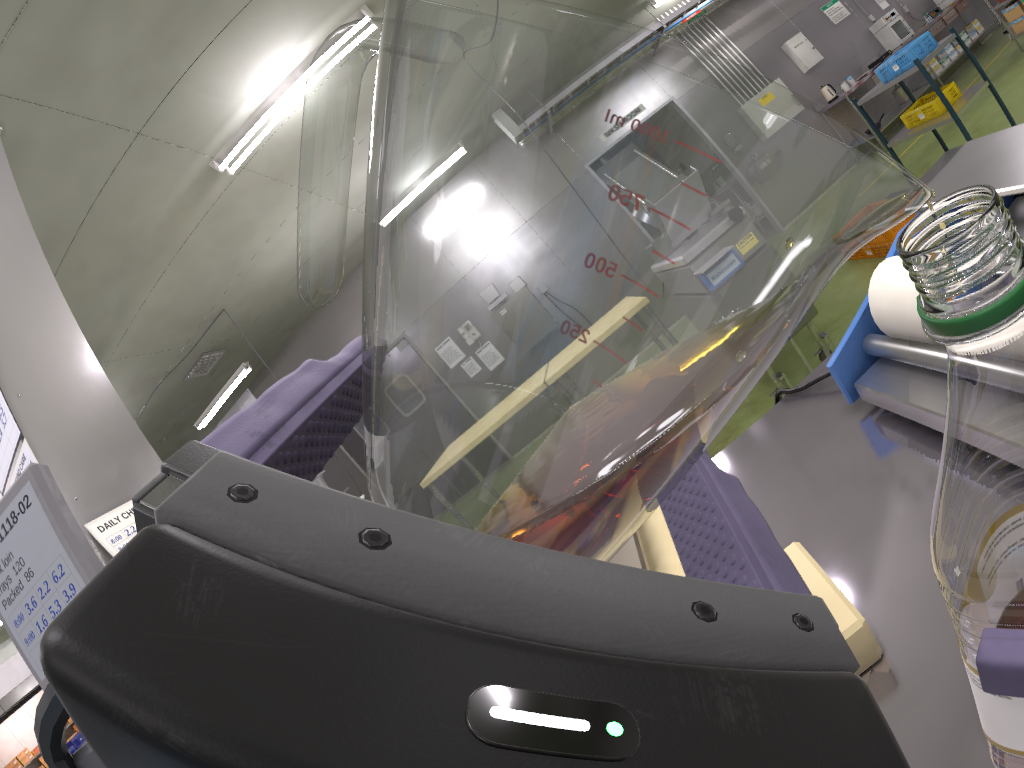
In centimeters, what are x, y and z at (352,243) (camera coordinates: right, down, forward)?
(-172.5, -152.0, 514.7)

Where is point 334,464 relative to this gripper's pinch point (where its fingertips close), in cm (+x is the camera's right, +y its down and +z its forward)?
(-237.3, 106.5, 622.8)

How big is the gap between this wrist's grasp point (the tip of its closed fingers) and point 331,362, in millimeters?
73

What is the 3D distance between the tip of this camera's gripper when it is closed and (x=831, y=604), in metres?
0.26

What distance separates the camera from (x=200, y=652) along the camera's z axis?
3.9 centimetres

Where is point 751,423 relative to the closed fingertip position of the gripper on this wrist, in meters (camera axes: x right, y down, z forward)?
(1.226, 0.193, 2.212)

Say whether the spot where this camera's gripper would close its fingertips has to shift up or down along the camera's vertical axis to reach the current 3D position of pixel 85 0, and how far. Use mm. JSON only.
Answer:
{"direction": "up", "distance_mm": 1359}

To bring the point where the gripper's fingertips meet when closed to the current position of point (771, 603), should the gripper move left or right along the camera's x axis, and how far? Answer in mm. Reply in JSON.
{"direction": "right", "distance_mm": 40}

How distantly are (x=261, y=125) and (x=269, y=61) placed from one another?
39.5 cm

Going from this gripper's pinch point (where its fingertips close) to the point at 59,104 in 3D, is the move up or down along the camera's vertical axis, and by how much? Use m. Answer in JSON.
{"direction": "up", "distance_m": 1.122}

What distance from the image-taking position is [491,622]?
0.189 feet

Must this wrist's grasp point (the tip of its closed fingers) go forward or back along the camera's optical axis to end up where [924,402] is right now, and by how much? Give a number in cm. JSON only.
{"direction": "forward", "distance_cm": 15.9}

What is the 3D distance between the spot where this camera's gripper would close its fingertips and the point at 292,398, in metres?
0.09

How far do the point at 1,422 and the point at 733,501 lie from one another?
4.611 feet

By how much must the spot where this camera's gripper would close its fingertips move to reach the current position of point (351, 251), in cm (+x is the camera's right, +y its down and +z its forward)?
(-179.5, -148.8, 513.7)

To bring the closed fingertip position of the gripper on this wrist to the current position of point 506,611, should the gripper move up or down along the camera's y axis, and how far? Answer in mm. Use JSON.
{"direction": "down", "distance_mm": 20}

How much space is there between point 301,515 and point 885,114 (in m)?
7.90

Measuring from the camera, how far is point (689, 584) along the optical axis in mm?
74

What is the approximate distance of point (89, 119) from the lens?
141.0 cm

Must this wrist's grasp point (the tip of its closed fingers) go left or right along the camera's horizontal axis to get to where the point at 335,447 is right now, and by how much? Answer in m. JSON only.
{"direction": "left", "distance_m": 0.057}
